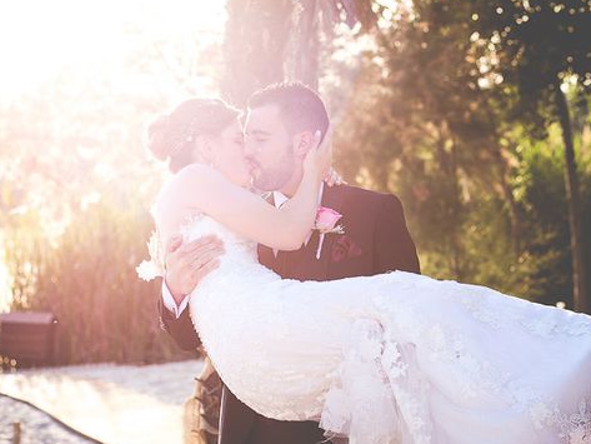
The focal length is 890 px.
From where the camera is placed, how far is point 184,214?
3.59m

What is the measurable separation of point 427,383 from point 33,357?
39.7 ft

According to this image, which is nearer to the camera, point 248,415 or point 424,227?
point 248,415

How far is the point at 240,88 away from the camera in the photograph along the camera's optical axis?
22.5 ft

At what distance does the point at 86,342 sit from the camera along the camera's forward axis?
1452 centimetres

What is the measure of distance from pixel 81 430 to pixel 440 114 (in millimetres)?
8517

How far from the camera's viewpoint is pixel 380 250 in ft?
11.8

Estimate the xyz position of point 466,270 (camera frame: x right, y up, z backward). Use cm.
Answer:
(305, -87, -1577)

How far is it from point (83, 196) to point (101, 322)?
5.11 metres

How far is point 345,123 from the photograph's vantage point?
1590cm

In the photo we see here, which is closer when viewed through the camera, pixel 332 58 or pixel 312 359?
pixel 312 359

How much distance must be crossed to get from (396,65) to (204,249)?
12.1 metres

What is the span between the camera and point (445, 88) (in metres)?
15.0

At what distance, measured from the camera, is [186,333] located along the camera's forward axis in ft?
12.0

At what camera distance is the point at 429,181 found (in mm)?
15844

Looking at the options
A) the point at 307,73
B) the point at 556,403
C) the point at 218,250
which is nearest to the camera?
the point at 556,403

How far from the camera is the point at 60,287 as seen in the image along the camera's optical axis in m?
14.6

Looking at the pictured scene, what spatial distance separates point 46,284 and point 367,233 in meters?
11.9

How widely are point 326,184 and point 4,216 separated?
43.7ft

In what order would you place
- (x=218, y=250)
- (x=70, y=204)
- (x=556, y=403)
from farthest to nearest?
(x=70, y=204)
(x=218, y=250)
(x=556, y=403)

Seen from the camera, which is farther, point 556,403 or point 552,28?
point 552,28

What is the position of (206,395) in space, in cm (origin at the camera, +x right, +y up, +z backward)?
(-57, -113, -578)

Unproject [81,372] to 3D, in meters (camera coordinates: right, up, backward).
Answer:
(-3.23, -2.27, -13.54)
